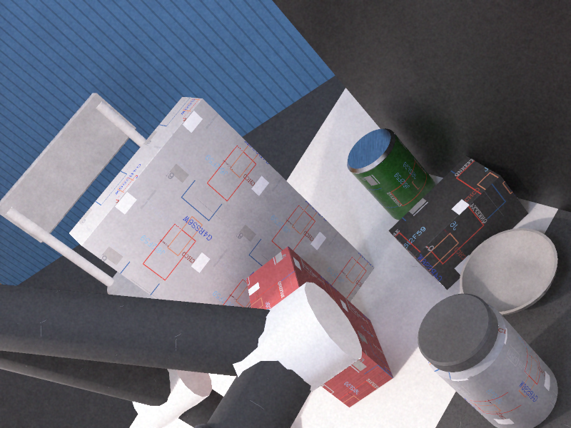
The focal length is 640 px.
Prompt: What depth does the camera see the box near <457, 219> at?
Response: 0.699 m.

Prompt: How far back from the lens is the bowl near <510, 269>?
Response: 0.691 m.

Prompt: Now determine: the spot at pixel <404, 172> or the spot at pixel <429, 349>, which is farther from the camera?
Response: The spot at pixel <404, 172>.

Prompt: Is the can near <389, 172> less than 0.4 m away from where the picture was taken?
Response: No.

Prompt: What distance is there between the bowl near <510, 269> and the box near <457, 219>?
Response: 0.077 m.

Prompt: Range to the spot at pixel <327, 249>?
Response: 0.799 m.

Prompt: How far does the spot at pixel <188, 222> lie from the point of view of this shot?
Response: 0.698 m.

